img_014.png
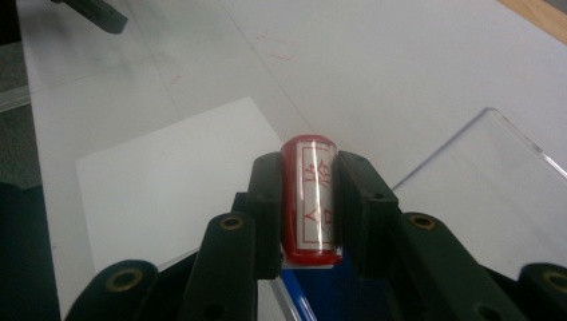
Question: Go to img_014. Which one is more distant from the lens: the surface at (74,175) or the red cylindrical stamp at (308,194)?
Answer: the surface at (74,175)

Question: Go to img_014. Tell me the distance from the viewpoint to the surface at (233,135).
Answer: roughly 0.233 meters

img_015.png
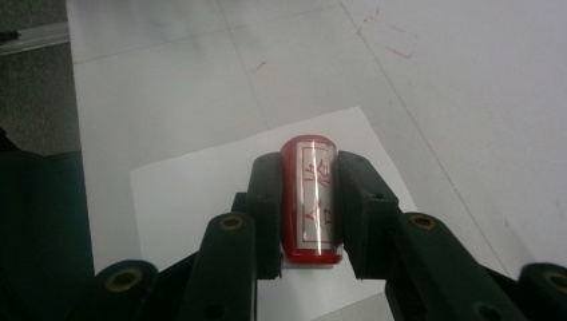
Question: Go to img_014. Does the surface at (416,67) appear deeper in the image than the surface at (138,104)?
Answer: yes

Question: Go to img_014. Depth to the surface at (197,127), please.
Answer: roughly 0.236 meters

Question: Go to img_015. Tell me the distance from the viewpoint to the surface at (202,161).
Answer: roughly 0.167 meters

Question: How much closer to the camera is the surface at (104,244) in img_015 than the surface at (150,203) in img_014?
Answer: 0.055 meters

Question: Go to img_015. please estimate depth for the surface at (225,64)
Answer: roughly 0.196 meters

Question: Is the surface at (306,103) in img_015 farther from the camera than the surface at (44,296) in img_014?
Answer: no

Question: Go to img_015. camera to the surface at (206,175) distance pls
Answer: roughly 0.164 meters

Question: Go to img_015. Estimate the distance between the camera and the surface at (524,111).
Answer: roughly 0.196 meters

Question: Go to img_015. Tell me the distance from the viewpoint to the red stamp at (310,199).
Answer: roughly 0.091 meters

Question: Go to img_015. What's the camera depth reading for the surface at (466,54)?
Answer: roughly 0.214 meters

